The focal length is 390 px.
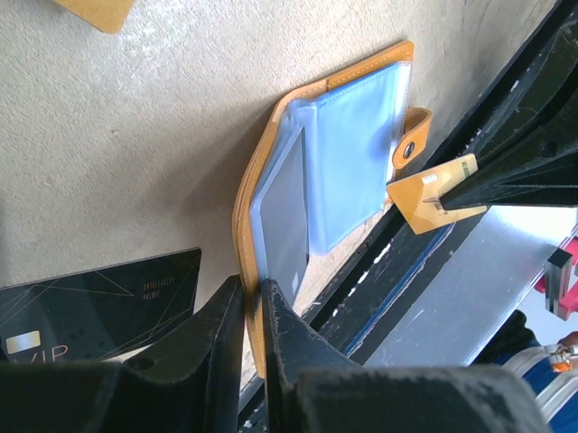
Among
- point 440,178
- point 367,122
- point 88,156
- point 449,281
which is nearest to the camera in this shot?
point 88,156

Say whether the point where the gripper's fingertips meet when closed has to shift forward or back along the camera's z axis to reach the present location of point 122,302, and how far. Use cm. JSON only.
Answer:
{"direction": "forward", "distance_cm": 1.9}

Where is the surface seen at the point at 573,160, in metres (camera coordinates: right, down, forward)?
(0.156, -0.031, 0.217)

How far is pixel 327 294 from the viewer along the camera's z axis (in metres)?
0.282

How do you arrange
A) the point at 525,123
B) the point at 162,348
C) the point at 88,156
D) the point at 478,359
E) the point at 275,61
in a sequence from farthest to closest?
the point at 478,359 → the point at 525,123 → the point at 275,61 → the point at 88,156 → the point at 162,348

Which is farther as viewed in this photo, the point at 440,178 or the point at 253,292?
the point at 440,178

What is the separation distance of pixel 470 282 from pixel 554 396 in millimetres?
705

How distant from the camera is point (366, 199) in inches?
8.90

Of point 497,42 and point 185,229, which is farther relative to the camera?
point 497,42

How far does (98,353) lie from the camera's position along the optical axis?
0.565 feet

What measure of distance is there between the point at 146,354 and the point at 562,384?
116.4cm

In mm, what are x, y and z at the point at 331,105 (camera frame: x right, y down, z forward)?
(19, -48, 171)

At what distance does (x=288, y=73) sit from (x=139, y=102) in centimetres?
6.4

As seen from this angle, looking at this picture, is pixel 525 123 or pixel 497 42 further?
pixel 497 42

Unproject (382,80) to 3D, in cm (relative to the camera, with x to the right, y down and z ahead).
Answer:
(4.4, -6.5, 18.7)

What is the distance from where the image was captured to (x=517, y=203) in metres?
0.254

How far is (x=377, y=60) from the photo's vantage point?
0.187 metres

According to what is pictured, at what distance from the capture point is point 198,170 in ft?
0.521

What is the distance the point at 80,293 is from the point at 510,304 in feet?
2.341

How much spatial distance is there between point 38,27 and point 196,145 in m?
0.064

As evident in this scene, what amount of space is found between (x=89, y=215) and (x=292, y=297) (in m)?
0.097

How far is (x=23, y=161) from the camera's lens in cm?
11.6

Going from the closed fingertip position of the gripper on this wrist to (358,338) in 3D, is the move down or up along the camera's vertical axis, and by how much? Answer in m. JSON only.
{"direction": "down", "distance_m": 0.081}

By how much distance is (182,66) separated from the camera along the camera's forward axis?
0.134 meters

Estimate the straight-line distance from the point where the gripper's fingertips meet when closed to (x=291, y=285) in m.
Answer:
0.040

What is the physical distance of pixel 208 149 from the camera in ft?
0.515

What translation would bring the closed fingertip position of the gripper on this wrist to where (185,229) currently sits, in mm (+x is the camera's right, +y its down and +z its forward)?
(-32, -20, 22)
